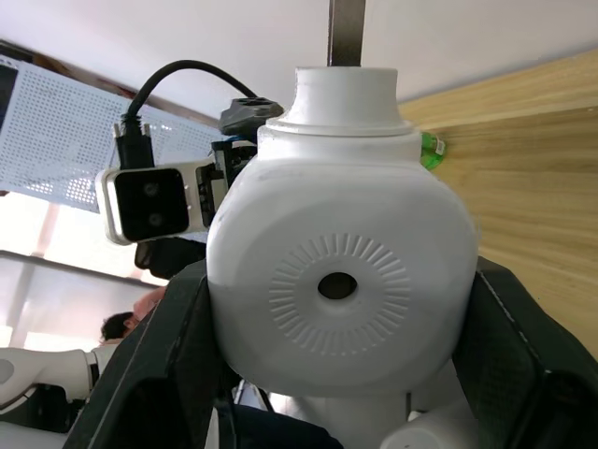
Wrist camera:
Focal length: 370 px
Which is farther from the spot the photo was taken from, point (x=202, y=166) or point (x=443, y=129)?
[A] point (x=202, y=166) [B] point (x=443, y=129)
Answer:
B
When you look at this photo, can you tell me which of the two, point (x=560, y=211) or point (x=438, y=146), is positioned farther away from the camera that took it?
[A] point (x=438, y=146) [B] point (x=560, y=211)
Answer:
A
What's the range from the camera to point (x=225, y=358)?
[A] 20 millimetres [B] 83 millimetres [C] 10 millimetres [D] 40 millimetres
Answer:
B
